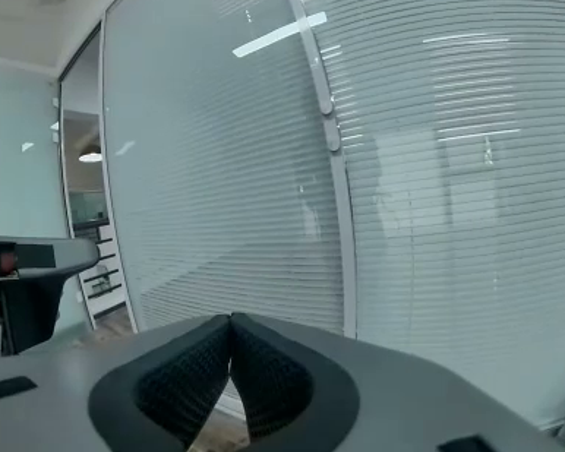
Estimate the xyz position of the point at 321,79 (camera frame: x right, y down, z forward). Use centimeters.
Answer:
(11.8, -38.5, 52.7)

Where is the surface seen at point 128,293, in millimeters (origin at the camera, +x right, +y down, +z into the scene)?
(-830, 396, 1013)

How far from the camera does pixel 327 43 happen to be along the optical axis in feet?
1.655

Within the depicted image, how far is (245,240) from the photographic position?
2.318 feet

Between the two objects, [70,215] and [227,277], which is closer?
[227,277]

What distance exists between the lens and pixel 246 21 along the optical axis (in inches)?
21.62

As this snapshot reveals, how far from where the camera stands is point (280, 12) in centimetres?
51.4

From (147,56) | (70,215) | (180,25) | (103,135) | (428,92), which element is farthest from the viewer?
(70,215)

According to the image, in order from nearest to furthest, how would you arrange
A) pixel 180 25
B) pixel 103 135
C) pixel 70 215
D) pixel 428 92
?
pixel 428 92
pixel 180 25
pixel 103 135
pixel 70 215

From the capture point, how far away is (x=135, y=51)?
2.352ft

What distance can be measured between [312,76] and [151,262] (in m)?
0.970

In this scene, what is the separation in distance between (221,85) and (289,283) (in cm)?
67.6

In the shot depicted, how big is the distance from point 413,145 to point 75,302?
7.824 ft

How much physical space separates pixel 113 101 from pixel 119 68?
0.620 ft

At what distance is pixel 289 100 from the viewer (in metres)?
0.573

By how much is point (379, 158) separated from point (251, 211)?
1.284 feet

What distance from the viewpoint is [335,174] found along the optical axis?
0.568 meters

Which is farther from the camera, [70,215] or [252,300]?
[70,215]

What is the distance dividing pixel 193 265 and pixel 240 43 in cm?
81.9

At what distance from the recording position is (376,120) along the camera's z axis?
1.697ft

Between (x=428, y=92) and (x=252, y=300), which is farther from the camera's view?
(x=252, y=300)

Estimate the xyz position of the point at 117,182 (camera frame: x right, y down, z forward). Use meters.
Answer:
(-0.811, -0.211, 0.890)

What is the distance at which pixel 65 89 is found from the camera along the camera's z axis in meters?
1.135
